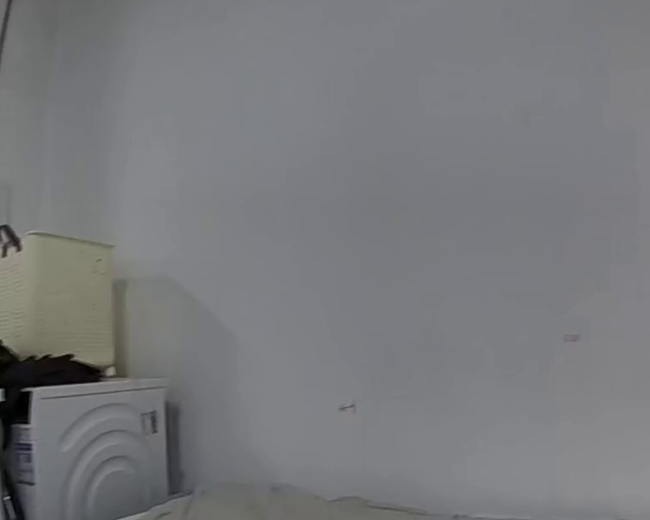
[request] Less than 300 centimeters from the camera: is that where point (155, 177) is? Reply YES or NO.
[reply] YES.
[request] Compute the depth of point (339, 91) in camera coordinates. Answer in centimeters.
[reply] Approximately 157.7 centimeters.
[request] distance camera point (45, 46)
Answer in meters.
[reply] Approximately 2.202 meters.
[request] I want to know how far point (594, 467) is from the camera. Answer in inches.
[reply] Approximately 42.9 inches.
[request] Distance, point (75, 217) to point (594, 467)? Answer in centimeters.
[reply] Approximately 211.3 centimeters.
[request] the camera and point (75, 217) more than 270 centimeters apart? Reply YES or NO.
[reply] NO.
